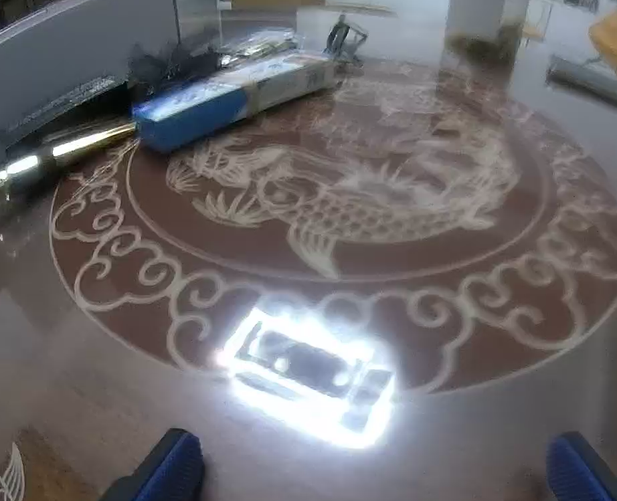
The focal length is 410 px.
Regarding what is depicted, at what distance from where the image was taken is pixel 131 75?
0.881ft

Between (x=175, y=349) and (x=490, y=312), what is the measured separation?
11.8 cm

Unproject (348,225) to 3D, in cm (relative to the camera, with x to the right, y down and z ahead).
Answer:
(1.7, -1.1, 18.3)

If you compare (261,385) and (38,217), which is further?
(38,217)

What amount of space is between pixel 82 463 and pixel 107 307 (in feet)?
0.219

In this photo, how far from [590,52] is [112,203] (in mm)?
2829

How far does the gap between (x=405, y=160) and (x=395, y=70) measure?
0.154m

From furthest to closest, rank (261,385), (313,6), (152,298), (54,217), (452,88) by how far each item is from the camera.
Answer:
(313,6)
(452,88)
(54,217)
(152,298)
(261,385)

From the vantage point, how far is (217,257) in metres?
0.173

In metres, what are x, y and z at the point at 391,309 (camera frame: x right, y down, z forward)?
(0.030, 0.021, 0.148)

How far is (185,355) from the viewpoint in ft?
0.458

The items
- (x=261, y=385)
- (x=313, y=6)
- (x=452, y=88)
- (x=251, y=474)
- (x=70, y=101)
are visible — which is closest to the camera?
(x=251, y=474)

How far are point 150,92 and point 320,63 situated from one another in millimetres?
121

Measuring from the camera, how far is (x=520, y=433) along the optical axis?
0.108 meters

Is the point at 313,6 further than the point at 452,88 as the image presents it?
Yes

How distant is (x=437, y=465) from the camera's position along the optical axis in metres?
0.105

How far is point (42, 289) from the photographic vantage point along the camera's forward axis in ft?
0.556

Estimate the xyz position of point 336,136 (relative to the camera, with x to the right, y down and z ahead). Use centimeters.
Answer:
(1.6, -6.9, 24.2)

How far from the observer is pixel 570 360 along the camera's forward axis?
0.125 metres

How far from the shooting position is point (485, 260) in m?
0.163

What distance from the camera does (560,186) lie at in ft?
0.669

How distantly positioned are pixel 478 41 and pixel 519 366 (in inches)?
14.11

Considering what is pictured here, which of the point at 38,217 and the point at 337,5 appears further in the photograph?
the point at 337,5
